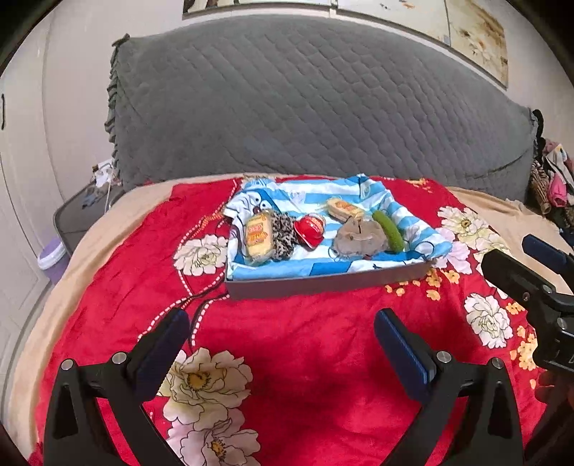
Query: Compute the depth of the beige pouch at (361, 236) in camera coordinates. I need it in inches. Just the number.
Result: 12.8
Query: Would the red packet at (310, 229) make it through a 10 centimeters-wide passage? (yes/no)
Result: yes
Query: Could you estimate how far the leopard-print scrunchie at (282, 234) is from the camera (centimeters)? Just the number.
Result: 35.3
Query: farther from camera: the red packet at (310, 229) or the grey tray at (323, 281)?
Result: red packet
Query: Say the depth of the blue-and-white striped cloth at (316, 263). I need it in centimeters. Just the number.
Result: 27.2
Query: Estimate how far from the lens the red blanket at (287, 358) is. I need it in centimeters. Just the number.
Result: 21.7
